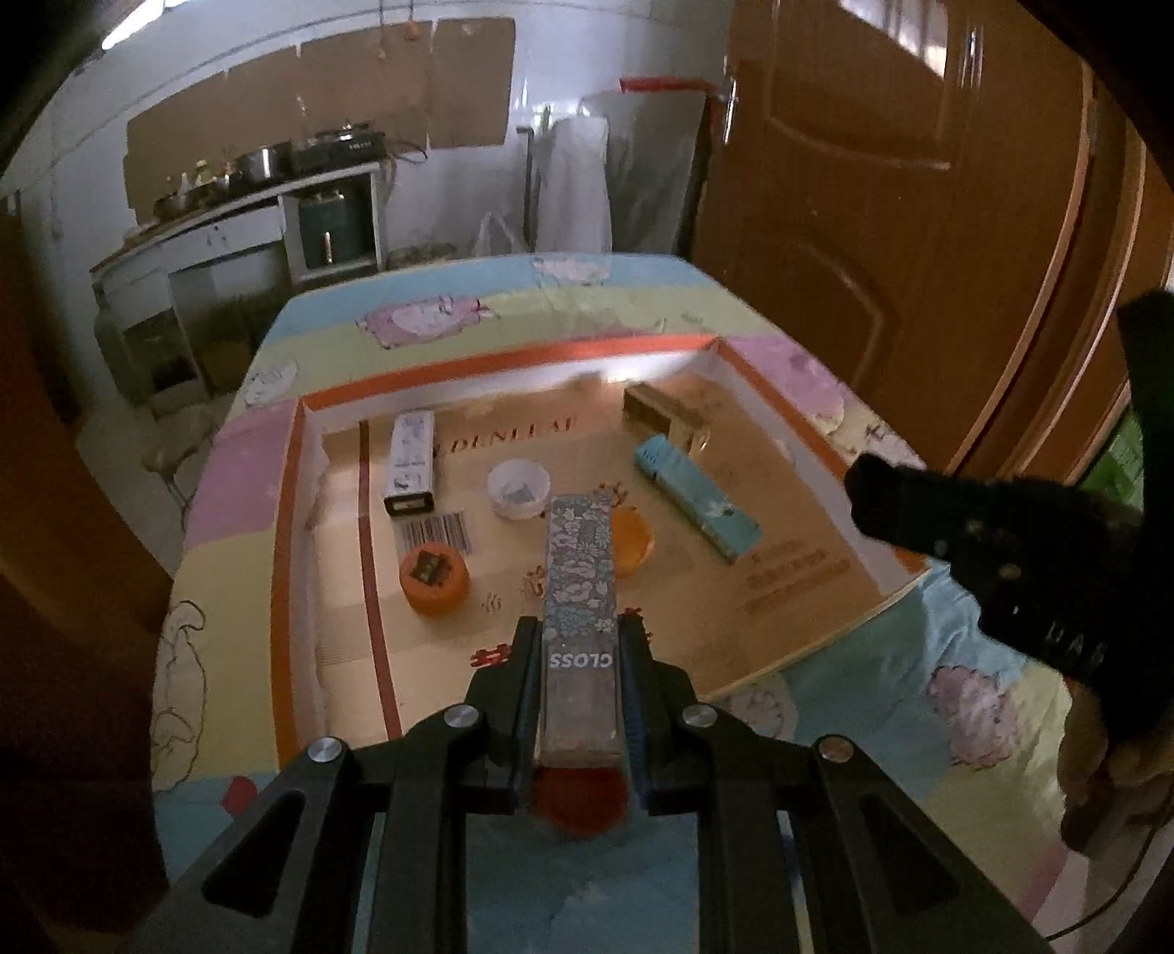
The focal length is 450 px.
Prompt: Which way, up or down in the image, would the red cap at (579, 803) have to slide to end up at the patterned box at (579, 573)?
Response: up

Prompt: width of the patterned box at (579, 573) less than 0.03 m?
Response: yep

